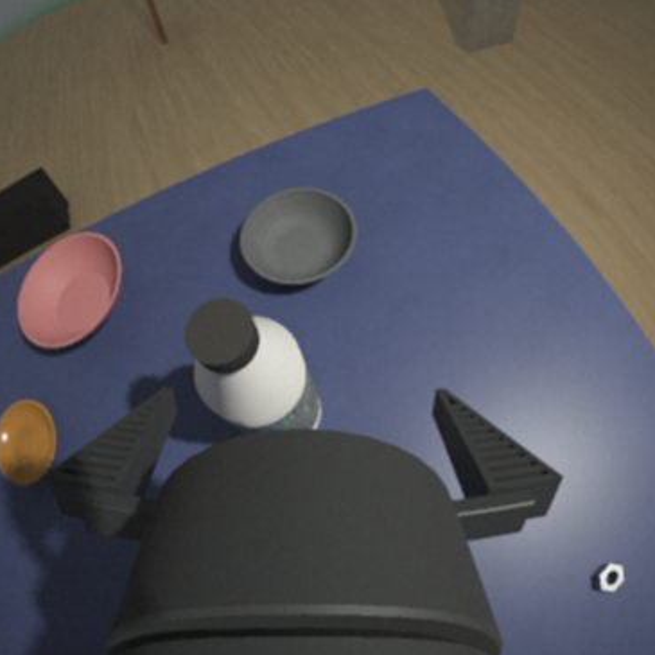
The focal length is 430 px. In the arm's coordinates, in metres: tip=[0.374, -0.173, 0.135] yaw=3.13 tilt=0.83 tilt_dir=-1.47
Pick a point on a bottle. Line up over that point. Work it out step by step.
Bottle: pixel (257, 381)
Spot straight below the gripper: (331, 452)
Offset right in the picture ≈ -0.024 m
Offset up in the picture ≈ 0.017 m
Picture right, in the arm's axes = (cos(yaw), sin(yaw)) = (cos(3.13), sin(3.13)) = (-1.000, 0.012)
Picture up, in the arm's axes = (-sin(yaw), cos(yaw)) = (-0.012, -1.000)
Move = offset right × picture right + offset up × picture up = -0.024 × (-1.000, 0.012) + 0.017 × (-0.012, -1.000) = (0.024, -0.017) m
New position = tip + move = (0.374, -0.173) + (0.024, -0.017) = (0.398, -0.190) m
Distance to move = √(0.024² + (-0.017)²) = 0.029 m
Lined up already (within 0.02 m)? 0.029 ≥ 0.02, so no
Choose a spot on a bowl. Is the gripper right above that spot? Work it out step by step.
Bowl: pixel (298, 235)
Spot straight below the gripper: (331, 452)
Offset right in the picture ≈ -0.024 m
Offset up in the picture ≈ 0.185 m
Picture right, in the arm's axes = (cos(yaw), sin(yaw)) = (cos(3.13), sin(3.13)) = (-1.000, 0.012)
Picture up, in the arm's axes = (-sin(yaw), cos(yaw)) = (-0.012, -1.000)
Move = offset right × picture right + offset up × picture up = -0.024 × (-1.000, 0.012) + 0.185 × (-0.012, -1.000) = (0.022, -0.185) m
New position = tip + move = (0.374, -0.173) + (0.022, -0.185) = (0.396, -0.358) m
Distance to move = √(0.022² + (-0.185)²) = 0.186 m
Lined up (within 0.02 m)? 0.186 ≥ 0.02, so no
